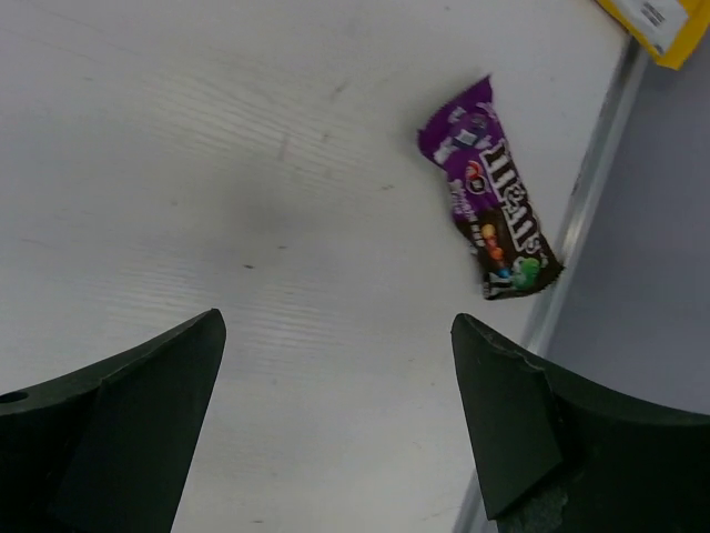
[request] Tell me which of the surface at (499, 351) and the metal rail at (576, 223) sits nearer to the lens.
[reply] The surface at (499, 351).
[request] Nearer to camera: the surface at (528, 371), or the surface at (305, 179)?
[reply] The surface at (528, 371).
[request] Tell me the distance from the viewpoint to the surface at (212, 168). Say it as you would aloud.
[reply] Twenty-three centimetres.
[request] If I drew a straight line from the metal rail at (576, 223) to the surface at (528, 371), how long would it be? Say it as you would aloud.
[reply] Twenty-four centimetres.
